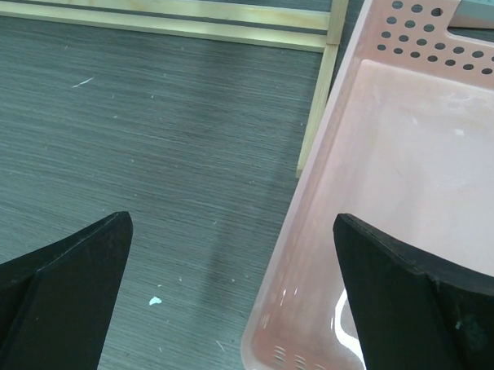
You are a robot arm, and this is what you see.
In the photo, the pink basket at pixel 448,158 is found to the right of the gripper.
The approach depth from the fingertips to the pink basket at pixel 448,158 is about five inches.
